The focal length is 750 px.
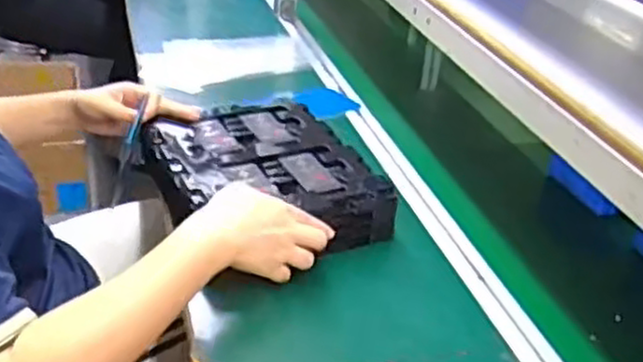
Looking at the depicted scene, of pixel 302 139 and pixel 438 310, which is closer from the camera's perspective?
pixel 438 310

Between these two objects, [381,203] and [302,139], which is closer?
[381,203]

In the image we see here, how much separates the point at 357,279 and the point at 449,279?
0.328ft

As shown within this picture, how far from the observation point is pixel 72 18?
2131 millimetres

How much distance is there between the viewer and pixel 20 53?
2357 millimetres

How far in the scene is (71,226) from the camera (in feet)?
3.545

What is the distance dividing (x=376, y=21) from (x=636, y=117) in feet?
2.574

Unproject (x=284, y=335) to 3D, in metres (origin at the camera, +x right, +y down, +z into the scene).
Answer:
(-0.036, 0.154, 0.740)

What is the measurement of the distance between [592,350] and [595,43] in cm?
50.0

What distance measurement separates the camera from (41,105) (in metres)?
0.979

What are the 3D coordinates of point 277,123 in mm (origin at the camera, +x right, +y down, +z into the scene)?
(-57, -74, 980)

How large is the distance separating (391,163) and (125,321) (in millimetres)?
501

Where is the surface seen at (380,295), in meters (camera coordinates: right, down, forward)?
(0.062, 0.119, 0.771)

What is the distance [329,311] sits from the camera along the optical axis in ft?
2.484

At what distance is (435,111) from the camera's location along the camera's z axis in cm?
163.6

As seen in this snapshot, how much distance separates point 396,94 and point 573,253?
0.760 meters

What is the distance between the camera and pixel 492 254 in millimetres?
891

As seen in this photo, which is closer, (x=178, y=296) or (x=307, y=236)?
(x=178, y=296)

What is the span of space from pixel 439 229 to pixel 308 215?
20.0 cm

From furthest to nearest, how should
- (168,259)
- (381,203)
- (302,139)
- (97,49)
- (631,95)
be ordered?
(97,49) > (631,95) > (302,139) > (381,203) > (168,259)

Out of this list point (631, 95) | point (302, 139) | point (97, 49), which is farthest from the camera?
point (97, 49)

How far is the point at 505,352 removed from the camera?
70.9 centimetres

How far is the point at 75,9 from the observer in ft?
6.955
